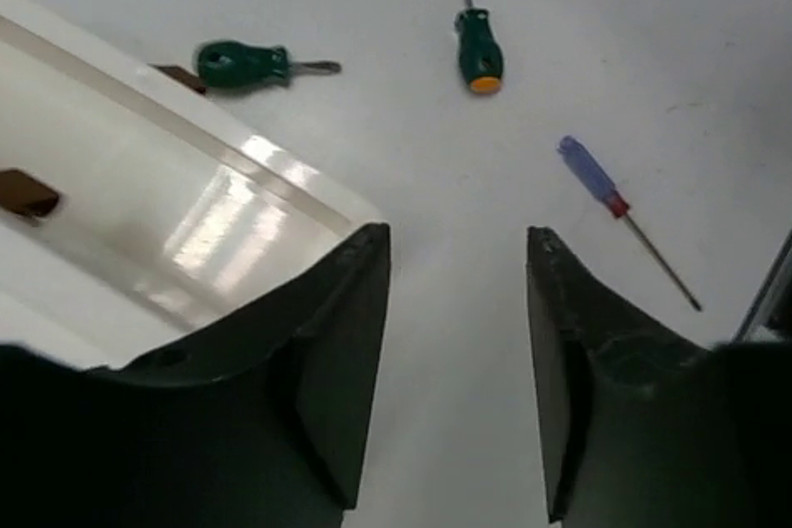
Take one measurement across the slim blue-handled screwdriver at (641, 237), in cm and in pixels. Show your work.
True size ≈ 17.1 cm
Endpoints: (562, 138), (699, 309)
Size in pixels = √((699 - 562)² + (309 - 138)²) = 219 px
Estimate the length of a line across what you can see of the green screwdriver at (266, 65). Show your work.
True size ≈ 9.8 cm
Endpoints: (194, 65), (340, 65)
Size in pixels = 340 - 194 = 146 px
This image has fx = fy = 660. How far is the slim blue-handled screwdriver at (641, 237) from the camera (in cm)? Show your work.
Depth = focal length · true size / size in pixels = 660 · 17.1 / 219 = 51.5 cm
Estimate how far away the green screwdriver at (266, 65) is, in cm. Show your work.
Depth = focal length · true size / size in pixels = 660 · 9.8 / 146 = 44.3 cm
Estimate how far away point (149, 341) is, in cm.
20.0
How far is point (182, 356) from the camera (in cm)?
7.6
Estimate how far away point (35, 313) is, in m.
0.197
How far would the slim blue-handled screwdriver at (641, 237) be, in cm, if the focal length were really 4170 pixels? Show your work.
Depth = focal length · true size / size in pixels = 4170 · 17.1 / 219 = 325.6 cm
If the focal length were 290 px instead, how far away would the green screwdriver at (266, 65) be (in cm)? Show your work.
Depth = focal length · true size / size in pixels = 290 · 9.8 / 146 = 19.5 cm
